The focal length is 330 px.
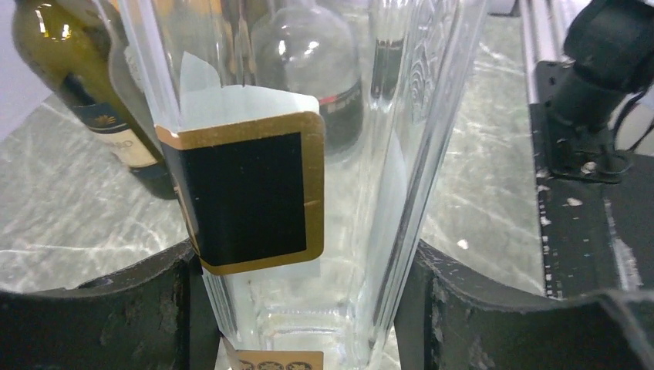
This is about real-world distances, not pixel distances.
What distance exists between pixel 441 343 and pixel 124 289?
7.2 centimetres

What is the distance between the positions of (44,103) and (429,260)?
64.8cm

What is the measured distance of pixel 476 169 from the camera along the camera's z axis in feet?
1.243

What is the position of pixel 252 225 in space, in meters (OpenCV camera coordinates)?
(-0.017, 0.009, 0.078)

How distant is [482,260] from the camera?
1.046 feet

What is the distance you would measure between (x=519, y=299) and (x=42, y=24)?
31.7cm

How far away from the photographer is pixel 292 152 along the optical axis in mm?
68

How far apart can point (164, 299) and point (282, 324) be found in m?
0.042

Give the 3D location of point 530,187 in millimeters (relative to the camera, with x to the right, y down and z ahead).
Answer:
(222, 1, 359)

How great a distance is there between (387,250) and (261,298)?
3.9 cm

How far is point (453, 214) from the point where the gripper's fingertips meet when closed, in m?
0.244

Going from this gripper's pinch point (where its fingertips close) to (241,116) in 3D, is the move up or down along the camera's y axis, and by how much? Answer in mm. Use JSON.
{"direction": "up", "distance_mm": 31}

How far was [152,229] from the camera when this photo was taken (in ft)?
1.214

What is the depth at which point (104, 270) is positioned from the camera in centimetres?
34.6

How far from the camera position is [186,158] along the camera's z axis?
0.218 ft

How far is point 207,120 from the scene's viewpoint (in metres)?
0.063

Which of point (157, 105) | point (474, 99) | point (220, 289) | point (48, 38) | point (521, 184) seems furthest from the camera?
point (474, 99)

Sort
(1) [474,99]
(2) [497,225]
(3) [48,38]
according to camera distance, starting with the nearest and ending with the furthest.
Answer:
(3) [48,38], (2) [497,225], (1) [474,99]

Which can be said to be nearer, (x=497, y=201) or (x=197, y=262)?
(x=197, y=262)

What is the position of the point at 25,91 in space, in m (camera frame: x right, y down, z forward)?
(-0.450, -0.143, 0.493)

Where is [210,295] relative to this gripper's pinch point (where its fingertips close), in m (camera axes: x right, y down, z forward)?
(-0.029, 0.016, -0.047)

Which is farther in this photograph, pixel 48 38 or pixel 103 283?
pixel 48 38

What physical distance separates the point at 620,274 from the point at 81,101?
48.5cm

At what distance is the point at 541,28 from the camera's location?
518mm

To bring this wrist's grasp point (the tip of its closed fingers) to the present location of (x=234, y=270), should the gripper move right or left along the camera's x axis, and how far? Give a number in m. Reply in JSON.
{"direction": "left", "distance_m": 0.018}

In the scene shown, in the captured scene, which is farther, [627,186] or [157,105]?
[627,186]

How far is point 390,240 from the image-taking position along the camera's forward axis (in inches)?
3.47
